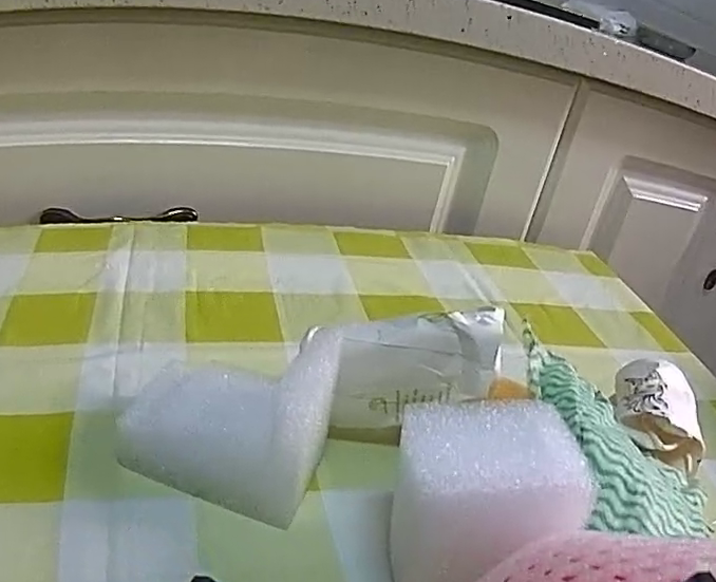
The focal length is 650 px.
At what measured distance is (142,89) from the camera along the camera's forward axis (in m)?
0.455

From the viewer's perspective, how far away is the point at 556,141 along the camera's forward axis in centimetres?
56.0

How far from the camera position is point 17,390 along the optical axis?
0.298 m

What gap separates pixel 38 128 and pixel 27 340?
0.654 feet

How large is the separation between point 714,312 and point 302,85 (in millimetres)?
570

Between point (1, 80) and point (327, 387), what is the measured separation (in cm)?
36.4

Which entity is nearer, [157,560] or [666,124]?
[157,560]

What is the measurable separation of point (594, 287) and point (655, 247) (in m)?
0.180

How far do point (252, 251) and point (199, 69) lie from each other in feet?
0.477

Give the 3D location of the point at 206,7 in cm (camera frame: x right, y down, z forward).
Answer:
(-10.8, -19.7, 41.3)

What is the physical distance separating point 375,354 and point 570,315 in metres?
0.239

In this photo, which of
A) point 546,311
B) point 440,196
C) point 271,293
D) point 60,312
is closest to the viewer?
point 60,312

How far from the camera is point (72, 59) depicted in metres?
0.427

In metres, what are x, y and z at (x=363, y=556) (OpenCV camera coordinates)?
(0.001, 0.106, 0.247)

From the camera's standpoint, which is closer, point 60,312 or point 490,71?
point 60,312

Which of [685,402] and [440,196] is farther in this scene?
[440,196]

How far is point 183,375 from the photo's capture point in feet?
0.919

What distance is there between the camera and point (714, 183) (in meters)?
0.625

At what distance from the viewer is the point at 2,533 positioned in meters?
0.223

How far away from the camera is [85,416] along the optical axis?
0.291 meters

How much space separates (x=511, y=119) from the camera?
0.539 meters

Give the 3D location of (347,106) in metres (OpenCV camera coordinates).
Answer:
(-0.011, -0.147, 0.504)

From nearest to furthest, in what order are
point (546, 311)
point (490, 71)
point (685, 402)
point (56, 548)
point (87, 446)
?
point (56, 548) < point (87, 446) < point (685, 402) < point (546, 311) < point (490, 71)
